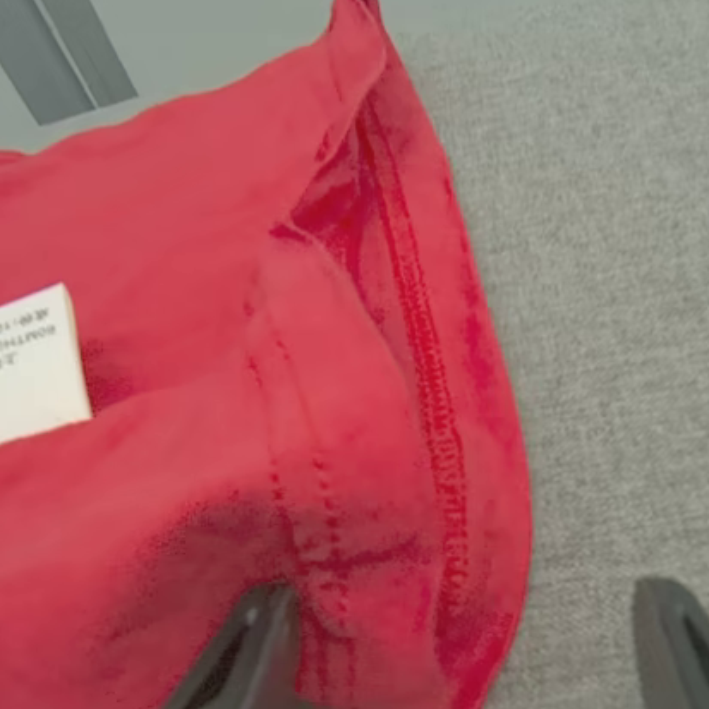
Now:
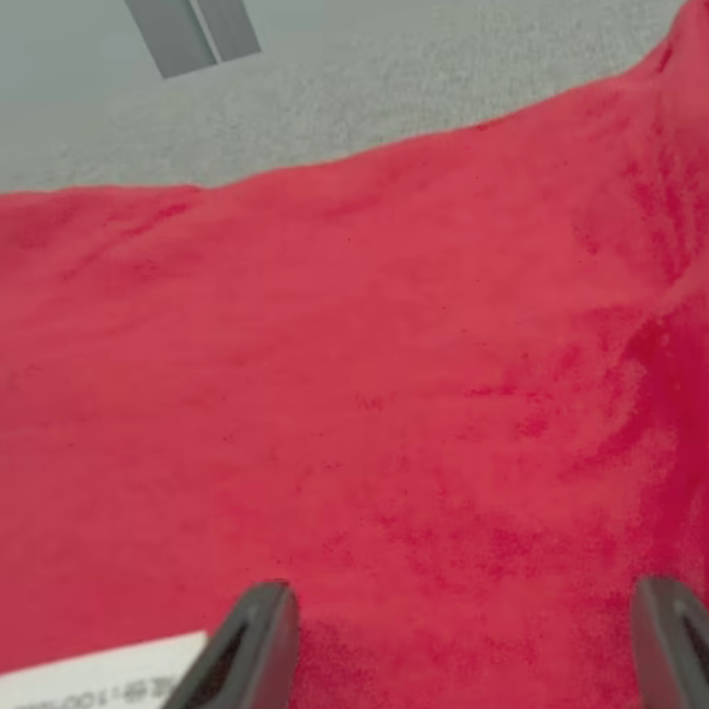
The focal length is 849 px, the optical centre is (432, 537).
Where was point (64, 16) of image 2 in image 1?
out of view
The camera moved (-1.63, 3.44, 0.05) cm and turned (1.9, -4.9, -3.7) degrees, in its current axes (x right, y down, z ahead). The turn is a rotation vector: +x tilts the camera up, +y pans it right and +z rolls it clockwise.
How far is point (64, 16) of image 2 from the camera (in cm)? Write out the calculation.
In image 1: out of view, so can't triangulate
Depth by eye ~ 57.2 cm
